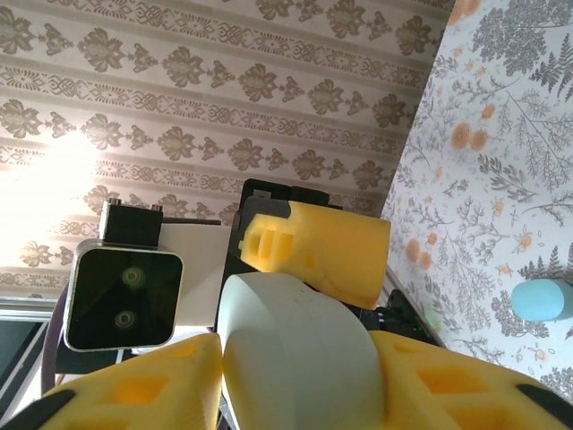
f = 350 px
Please tell me the depth of the spot at [148, 263] as seen from the camera. Roughly is fine.
146 mm
Distance from the spot at [252, 97] to the spot at [258, 411]? Roughly is fine.
649 mm
So how far is the spot at [30, 95] from the spot at [4, 178]? Roughly is fine.
174 mm
